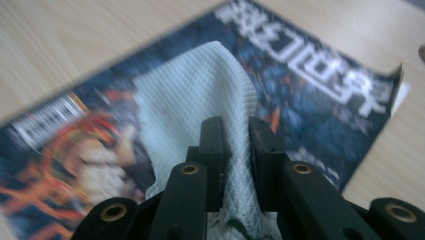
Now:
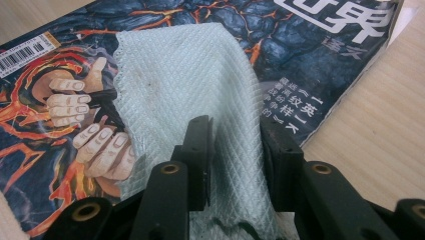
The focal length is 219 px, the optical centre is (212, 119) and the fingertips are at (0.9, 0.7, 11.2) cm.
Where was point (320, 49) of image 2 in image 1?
[332, 120]
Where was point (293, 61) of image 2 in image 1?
[309, 132]
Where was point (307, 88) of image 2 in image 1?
[324, 160]
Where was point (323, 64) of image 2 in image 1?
[335, 136]
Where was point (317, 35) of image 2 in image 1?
[328, 104]
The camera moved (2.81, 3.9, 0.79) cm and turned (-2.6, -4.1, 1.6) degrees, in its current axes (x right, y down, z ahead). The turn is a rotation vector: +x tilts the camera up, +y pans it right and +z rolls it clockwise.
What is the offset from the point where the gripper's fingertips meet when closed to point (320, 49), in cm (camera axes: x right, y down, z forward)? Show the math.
Same point in image 1: (332, 120)
Lens distortion: small
Corrected for the turn = (332, 120) rotated by (2.6, 4.1, -1.6) degrees = (353, 106)
Parallax in y = 106 − 49 = 57 px
Pixels from centre = 106 − 119 = -13 px
Depth = (focal length × move down − pixels from centre × move ahead) ÷ parallax = (219 × 3.9 − (-13) × 0.79) ÷ 57 = (854.1 − (-10.27)) ÷ 57 = 864.37 ÷ 57 = 15.2 cm
Right of the camera = (x − centre x) × depth ÷ focal length = (320 − 212) × 15.2 ÷ 219 = 7.5 cm
Down from the camera = (y − centre y) × depth ÷ focal length = (49 − 119) × 15.2 ÷ 219 = -4.9 cm
Offset = (right, down, depth) − fingertips = (7.5, -4.9, 15.2) − (0.9, 0.7, 11.2) = (6.6, -5.6, 4.0) cm
Between the fingers? no
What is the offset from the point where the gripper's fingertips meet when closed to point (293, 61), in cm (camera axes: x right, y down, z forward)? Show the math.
Same point in image 1: (309, 132)
Lens distortion: small
Corrected for the turn = (309, 132) rotated by (2.6, 4.1, -1.6) degrees = (328, 119)
Parallax in y = 119 − 61 = 58 px
Pixels from centre = 119 − 119 = 0 px
Depth = (focal length × move down − pixels from centre × move ahead) ÷ parallax = (219 × 3.9 − 0 × 0.79) ÷ 58 = (854.1 − 0) ÷ 58 = 854.1 ÷ 58 = 14.7 cm
Right of the camera = (x − centre x) × depth ÷ focal length = (293 − 212) × 14.7 ÷ 219 = 5.4 cm
Down from the camera = (y − centre y) × depth ÷ focal length = (61 − 119) × 14.7 ÷ 219 = -3.9 cm
Offset = (right, down, depth) − fingertips = (5.4, -3.9, 14.7) − (0.9, 0.7, 11.2) = (4.5, -4.6, 3.5) cm
Between the fingers? no
